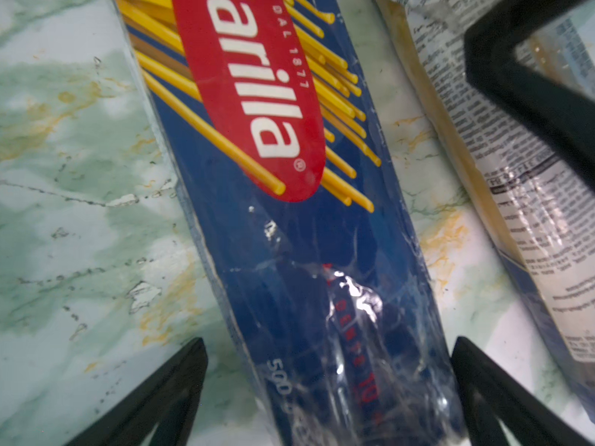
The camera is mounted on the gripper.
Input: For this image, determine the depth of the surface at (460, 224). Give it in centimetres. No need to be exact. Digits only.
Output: 12
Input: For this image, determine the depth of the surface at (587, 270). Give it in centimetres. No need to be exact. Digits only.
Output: 9
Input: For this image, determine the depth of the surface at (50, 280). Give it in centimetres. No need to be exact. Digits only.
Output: 10
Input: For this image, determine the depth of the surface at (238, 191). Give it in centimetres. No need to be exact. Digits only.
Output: 7
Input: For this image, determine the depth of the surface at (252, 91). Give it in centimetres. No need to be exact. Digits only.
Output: 8
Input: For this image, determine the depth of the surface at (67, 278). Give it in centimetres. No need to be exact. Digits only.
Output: 10
